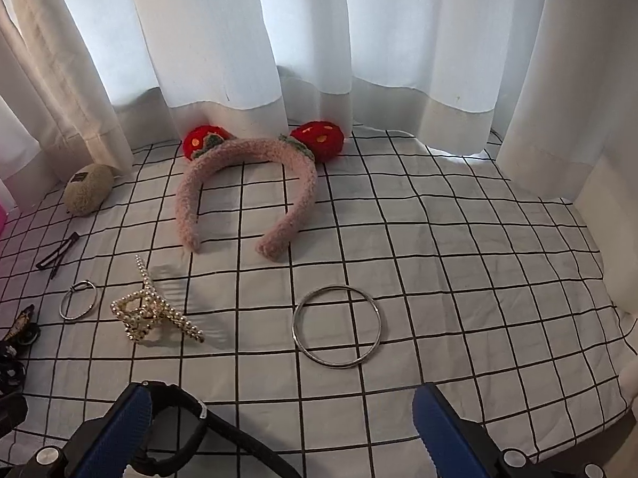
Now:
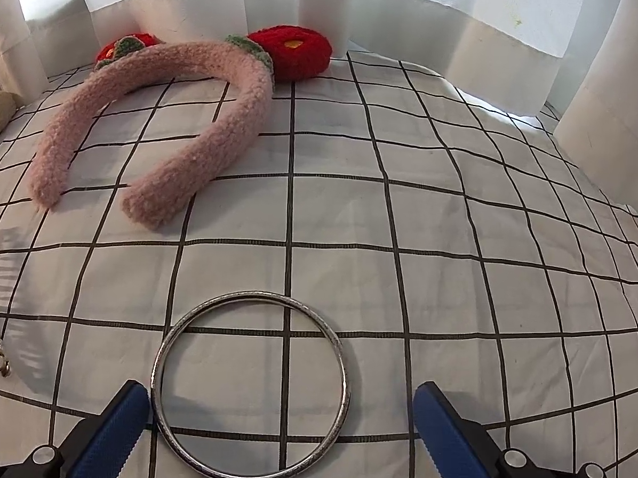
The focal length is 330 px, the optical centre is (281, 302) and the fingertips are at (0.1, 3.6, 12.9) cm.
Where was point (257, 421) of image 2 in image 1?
[344, 339]
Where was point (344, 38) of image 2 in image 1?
[349, 121]
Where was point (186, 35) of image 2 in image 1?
[252, 133]
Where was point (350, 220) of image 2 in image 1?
[371, 246]
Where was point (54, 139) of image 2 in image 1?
[188, 209]
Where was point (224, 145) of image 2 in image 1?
[303, 214]
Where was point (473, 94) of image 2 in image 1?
[436, 147]
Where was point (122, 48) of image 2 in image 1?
[209, 142]
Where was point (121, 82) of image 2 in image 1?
[213, 166]
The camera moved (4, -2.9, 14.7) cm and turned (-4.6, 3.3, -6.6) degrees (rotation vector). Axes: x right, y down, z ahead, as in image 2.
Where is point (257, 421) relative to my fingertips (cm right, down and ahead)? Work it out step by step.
Match in image 1: (344, 339)
Lens distortion: small
With the camera's turn undone = (344, 339) rotated by (4.6, -3.3, 6.6) degrees = (321, 318)
Disparity in y = 318 - 421 = -103 px
Pixels from centre = 318 - 302 = 16 px
Depth = (focal length * move down - pixels from centre * move ahead) / disparity = (330 * (-2.9) - 16 * 14.7) / (-103) = (-957 - 235.2) / (-103) = -1192.2 / (-103) = 11.6 cm
Right of the camera ≈ -0.9 cm
Down from the camera ≈ 4.4 cm
Offset = (right, down, depth) - fingertips = (-0.9, 4.4, 11.6) - (0.1, 3.6, 12.9) = (-1.0, 0.8, -1.3) cm
Would the fingertips close on that exact spot? yes
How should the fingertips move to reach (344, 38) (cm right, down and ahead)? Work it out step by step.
Match in image 1: (349, 121)
Lens distortion: too large to triangulate
Depth ≈ 18.9 cm
Right of the camera ≈ 4.9 cm
Down from the camera ≈ -20.4 cm
Offset = (right, down, depth) - fingertips = (4.9, -20.4, 18.9) - (0.1, 3.6, 12.9) = (4.8, -24.0, 6.0) cm
Would the fingertips close on that exact spot? no
